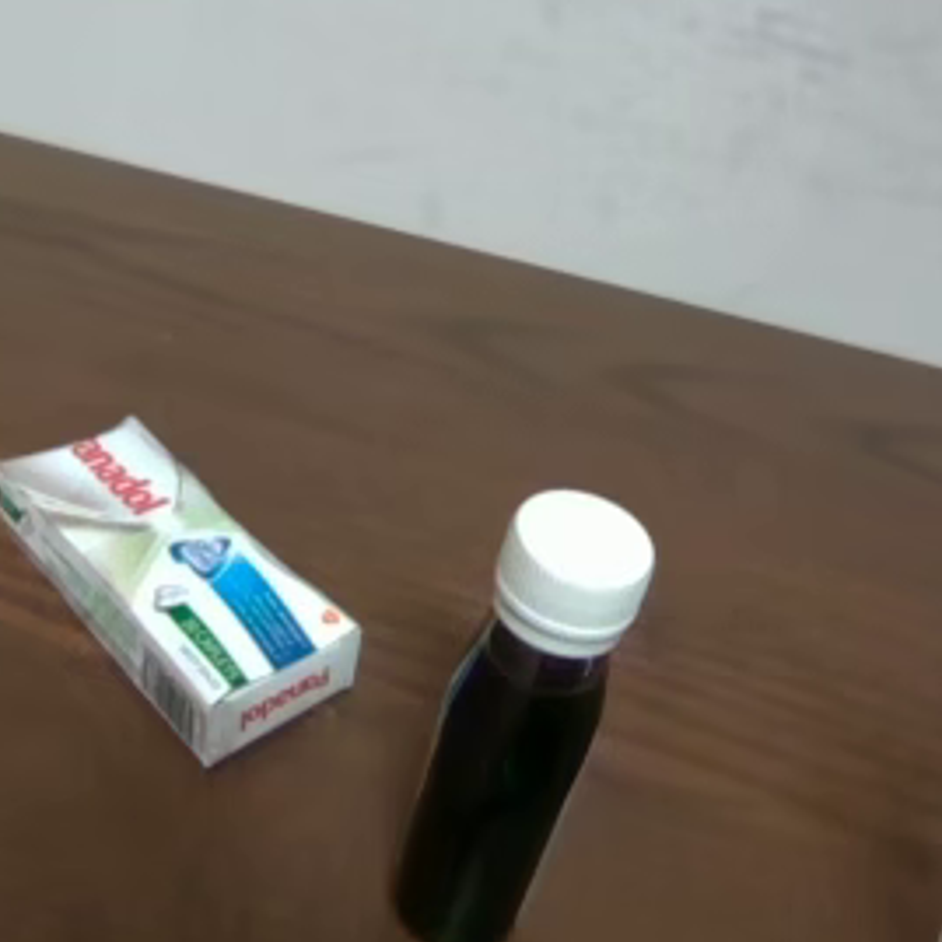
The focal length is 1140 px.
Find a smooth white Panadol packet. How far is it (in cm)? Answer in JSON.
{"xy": [229, 639], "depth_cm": 29.5}
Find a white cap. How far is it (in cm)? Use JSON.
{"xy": [579, 548], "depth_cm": 22.2}
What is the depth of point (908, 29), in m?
0.524
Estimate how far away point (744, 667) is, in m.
0.374
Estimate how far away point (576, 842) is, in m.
0.302
